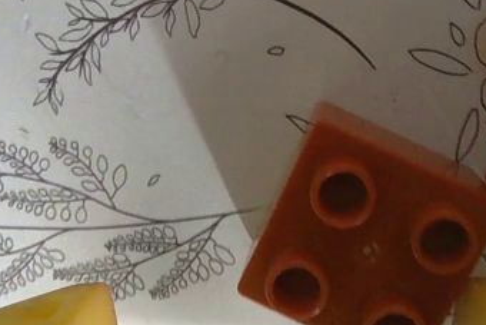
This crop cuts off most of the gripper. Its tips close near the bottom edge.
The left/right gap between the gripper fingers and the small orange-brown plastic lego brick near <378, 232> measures 0.5 inches right.
